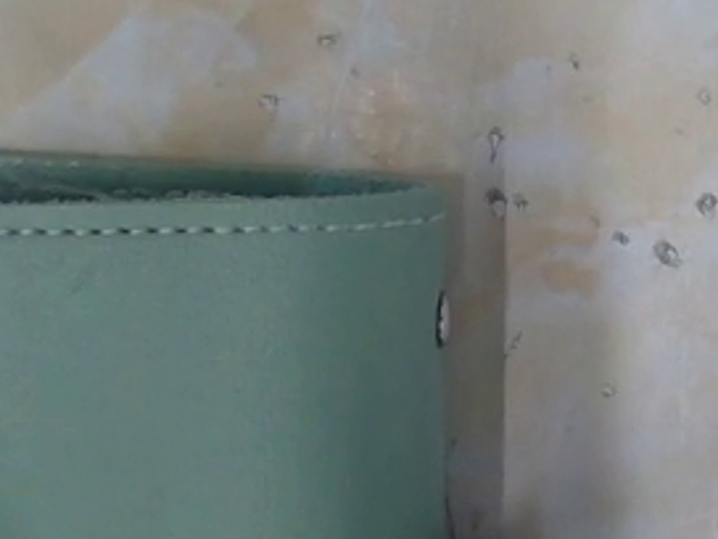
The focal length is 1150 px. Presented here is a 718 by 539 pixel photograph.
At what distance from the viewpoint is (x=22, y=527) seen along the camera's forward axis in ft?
0.453

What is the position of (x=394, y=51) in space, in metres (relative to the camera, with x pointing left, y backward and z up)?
(-0.005, -0.138, 0.025)

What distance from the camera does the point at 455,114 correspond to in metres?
0.138

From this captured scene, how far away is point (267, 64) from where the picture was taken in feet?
0.462

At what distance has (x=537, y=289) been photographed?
5.49 inches

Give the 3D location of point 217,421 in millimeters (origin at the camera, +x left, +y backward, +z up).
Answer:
(15, -130, -17)

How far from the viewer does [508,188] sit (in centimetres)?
13.8

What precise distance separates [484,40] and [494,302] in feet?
0.101

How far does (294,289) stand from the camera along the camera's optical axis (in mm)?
128

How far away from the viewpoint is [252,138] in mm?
143

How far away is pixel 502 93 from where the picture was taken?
136mm

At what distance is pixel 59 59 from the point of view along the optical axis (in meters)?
0.145

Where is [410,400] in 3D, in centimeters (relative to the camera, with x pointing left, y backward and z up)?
(-0.6, -13.6, -1.6)

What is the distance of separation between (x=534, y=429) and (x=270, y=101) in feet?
0.168

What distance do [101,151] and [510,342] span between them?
2.15 inches

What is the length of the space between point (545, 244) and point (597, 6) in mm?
28

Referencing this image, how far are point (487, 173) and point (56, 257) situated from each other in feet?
0.162
